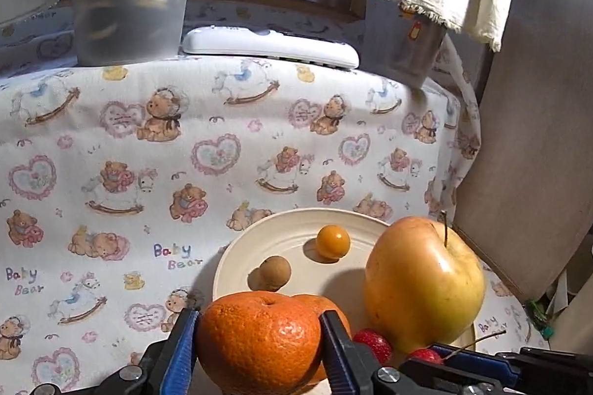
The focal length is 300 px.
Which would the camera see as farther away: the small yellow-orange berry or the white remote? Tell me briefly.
The small yellow-orange berry is farther.

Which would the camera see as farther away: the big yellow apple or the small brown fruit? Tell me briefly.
The small brown fruit is farther.

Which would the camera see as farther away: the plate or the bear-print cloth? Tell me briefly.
The plate is farther.

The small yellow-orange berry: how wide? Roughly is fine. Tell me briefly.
Probably around 3 cm.

